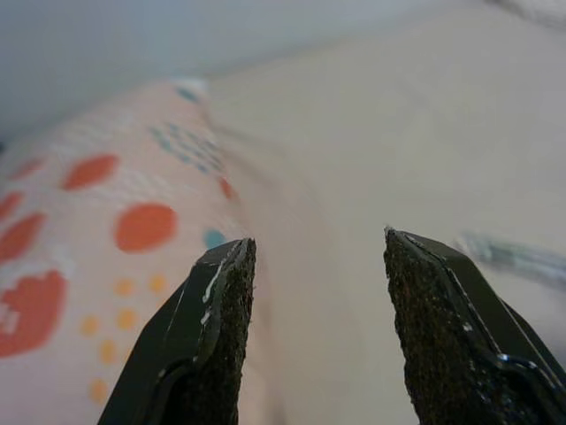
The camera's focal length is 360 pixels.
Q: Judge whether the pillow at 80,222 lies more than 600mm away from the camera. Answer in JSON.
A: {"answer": false}
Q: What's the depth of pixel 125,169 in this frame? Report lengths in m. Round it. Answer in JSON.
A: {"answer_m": 0.40}
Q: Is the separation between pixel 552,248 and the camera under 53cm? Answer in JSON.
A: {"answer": true}
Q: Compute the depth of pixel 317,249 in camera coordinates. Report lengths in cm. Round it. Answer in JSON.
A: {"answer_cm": 48}
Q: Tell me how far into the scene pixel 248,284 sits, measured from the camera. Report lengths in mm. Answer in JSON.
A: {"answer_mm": 99}
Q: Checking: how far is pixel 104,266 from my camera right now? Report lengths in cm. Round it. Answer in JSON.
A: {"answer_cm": 31}
